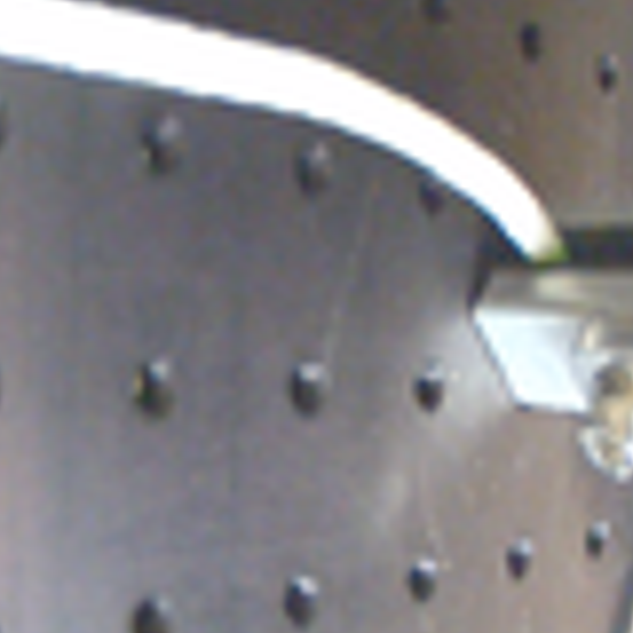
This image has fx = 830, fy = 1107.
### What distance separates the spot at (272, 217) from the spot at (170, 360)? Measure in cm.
2.2

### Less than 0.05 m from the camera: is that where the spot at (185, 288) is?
no

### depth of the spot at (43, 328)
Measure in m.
0.100

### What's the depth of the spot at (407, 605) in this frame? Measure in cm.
13.3

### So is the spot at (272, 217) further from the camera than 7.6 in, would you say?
no

